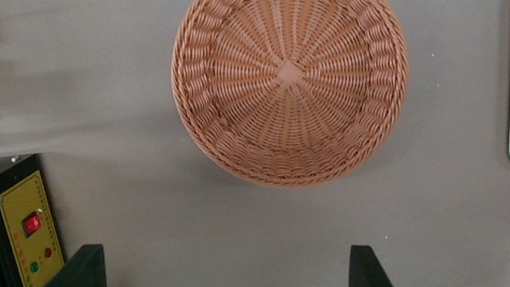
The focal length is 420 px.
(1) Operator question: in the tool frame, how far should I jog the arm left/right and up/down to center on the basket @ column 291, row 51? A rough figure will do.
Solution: Right 2 inches, up 3 inches.
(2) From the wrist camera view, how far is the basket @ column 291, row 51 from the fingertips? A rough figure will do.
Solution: Roughly 16 inches.
